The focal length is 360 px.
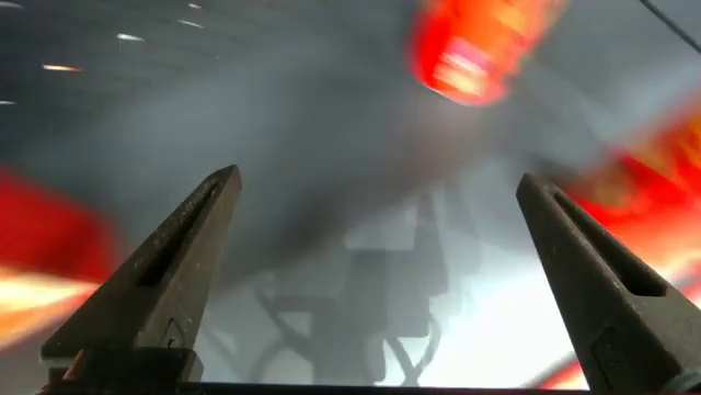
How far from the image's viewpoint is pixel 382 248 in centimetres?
21.9

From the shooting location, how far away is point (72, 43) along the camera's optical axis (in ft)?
0.817

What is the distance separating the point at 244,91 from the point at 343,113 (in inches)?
2.88

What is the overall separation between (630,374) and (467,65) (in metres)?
0.200

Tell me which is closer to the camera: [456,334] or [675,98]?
[456,334]

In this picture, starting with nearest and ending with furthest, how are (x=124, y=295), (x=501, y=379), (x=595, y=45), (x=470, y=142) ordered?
(x=124, y=295), (x=501, y=379), (x=470, y=142), (x=595, y=45)

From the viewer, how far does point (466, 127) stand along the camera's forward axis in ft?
0.815

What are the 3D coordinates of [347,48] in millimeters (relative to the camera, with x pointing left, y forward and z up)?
(1, 269, 115)

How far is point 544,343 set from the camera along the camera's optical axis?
20.2cm

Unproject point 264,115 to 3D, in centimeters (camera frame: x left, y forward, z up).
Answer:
(5.9, 25.0, 6.0)

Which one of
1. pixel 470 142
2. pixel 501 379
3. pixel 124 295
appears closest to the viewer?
pixel 124 295

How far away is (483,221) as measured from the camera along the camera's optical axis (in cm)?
22.5

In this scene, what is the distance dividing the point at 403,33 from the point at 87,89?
23.4cm

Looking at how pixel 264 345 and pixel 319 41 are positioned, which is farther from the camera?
pixel 319 41

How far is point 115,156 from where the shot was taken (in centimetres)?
23.9

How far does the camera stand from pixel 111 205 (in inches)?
8.99

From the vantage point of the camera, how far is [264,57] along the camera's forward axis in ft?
0.875

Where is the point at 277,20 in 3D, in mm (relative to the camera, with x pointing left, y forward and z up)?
(55, 275, 140)

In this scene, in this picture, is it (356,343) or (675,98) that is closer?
(356,343)

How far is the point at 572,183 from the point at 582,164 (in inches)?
0.75

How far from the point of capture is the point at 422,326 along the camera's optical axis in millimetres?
204

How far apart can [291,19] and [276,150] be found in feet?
0.369

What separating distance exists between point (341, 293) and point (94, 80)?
0.229 meters
